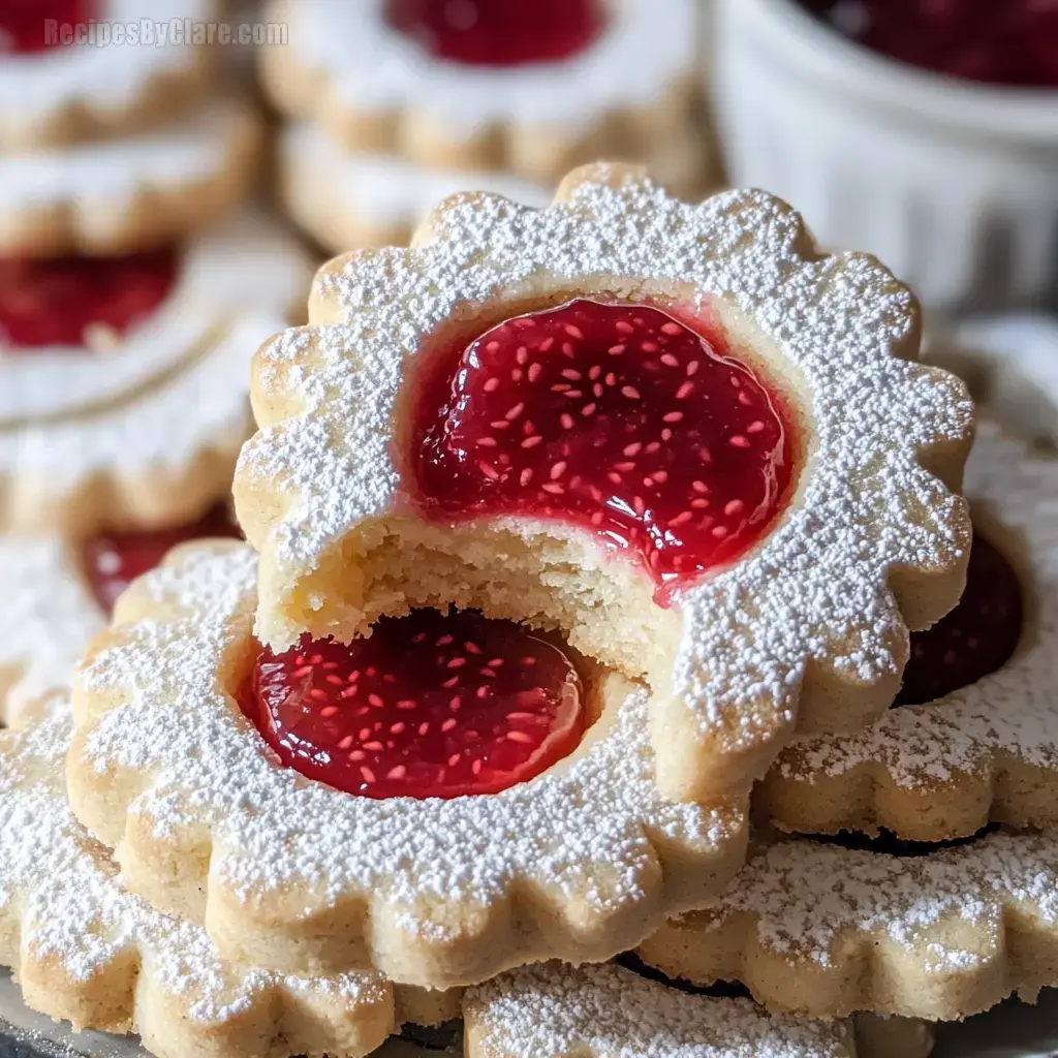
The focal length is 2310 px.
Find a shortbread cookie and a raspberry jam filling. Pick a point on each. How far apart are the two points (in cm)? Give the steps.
Shortbread cookie: at (621, 456), depth ≈ 19.6 cm
Raspberry jam filling: at (607, 434), depth ≈ 19.7 cm
Gap across the image ≈ 0.2 cm
Depth gap = 19.7 - 19.6 = 0.1 cm
Total distance = √(gap across the image² + depth gap²) = √(0.2² + 0.1²) = 0.2 cm
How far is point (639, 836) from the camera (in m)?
0.19
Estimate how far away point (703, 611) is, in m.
0.19
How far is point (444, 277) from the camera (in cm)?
20.5
